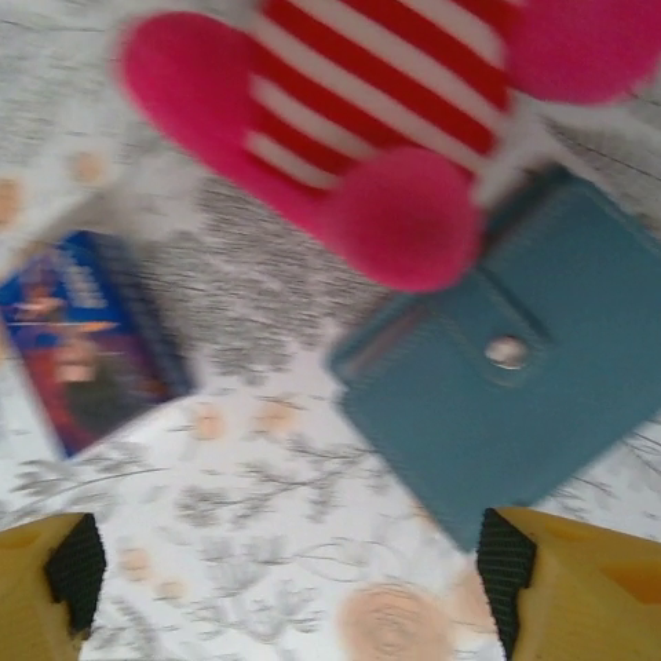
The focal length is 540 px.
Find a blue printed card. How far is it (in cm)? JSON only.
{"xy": [88, 338], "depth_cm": 19.4}
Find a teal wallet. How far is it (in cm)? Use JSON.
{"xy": [537, 379], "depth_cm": 16.3}
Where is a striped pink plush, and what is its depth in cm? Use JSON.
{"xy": [391, 97], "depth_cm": 13.5}
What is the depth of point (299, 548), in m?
0.20
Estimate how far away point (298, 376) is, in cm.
20.4
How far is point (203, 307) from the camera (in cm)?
21.3
